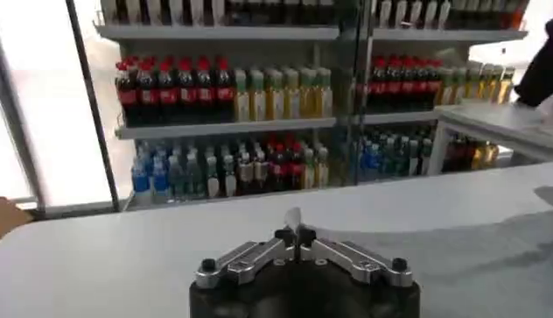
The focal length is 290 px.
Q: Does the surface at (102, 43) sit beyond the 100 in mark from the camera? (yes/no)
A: No.
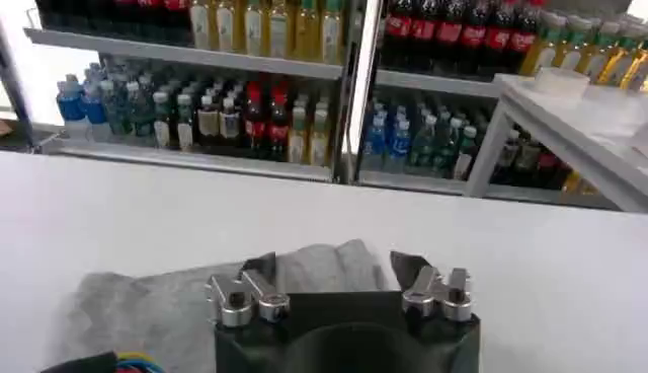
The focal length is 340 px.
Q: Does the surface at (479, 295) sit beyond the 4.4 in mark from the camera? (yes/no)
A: Yes.
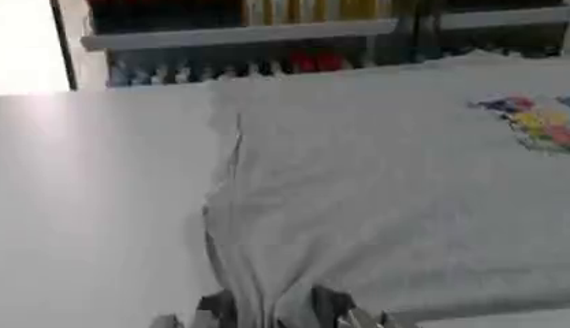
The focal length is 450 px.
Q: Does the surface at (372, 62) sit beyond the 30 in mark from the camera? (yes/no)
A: Yes.
